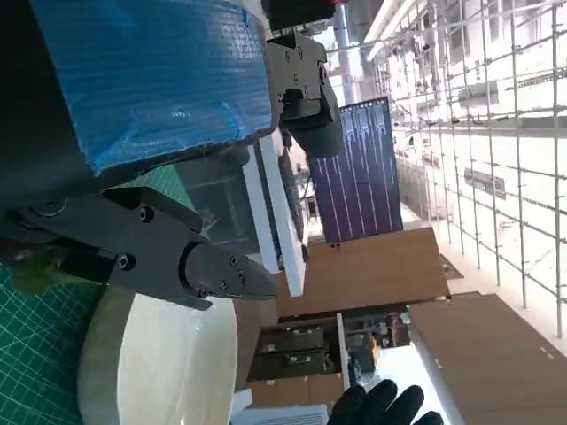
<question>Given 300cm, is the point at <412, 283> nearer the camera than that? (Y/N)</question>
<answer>N</answer>
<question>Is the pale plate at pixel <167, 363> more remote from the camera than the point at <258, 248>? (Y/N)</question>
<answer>N</answer>
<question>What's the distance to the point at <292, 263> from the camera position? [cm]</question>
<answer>I'd estimate 142.1cm.</answer>
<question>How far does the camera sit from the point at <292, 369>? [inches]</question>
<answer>Around 101.6in.</answer>
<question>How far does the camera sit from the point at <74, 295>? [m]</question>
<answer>About 0.272m.</answer>
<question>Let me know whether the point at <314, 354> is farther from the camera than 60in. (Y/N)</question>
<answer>Y</answer>
